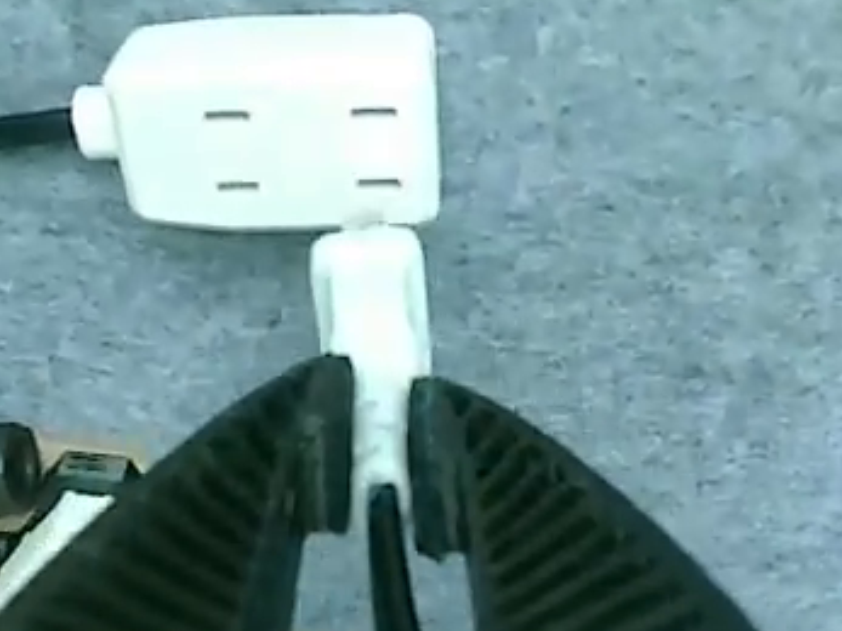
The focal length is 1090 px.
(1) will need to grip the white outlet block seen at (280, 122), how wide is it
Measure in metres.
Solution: Something like 0.032 m.
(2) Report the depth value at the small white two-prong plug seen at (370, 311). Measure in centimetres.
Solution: 14.2 cm.
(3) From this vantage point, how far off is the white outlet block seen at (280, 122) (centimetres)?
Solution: About 16.1 cm.
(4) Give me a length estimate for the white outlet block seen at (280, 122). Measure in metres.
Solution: I make the white outlet block seen at (280, 122) about 0.056 m.
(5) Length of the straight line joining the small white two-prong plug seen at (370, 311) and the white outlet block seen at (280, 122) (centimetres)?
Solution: Estimated: 3.5 cm.
